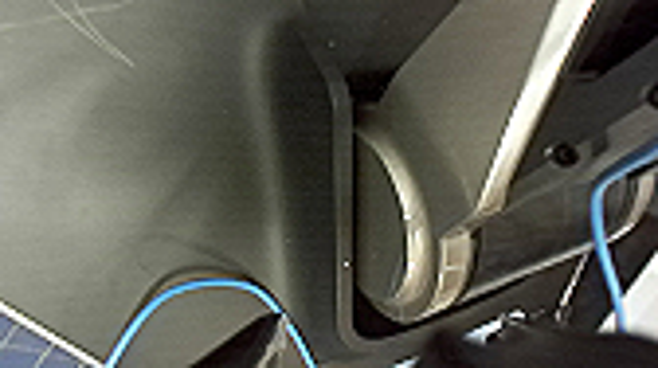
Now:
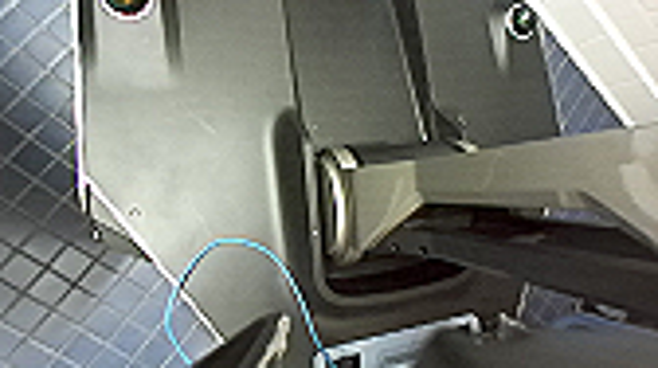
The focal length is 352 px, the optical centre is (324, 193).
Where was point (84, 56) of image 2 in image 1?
out of view
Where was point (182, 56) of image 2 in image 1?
out of view
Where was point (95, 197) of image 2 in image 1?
out of view
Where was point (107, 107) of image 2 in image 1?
out of view
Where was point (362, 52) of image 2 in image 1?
out of view
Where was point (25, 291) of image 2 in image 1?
out of view
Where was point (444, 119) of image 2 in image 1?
hidden
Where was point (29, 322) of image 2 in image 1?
out of view
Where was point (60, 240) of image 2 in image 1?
out of view
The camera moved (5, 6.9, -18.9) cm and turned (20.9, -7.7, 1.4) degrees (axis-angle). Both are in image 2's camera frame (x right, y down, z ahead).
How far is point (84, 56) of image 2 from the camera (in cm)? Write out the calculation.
Match in image 1: out of view, so can't triangulate
Depth ≈ 35.6 cm
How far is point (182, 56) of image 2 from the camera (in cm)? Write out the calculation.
Match in image 1: out of view, so can't triangulate
Depth ≈ 38.6 cm
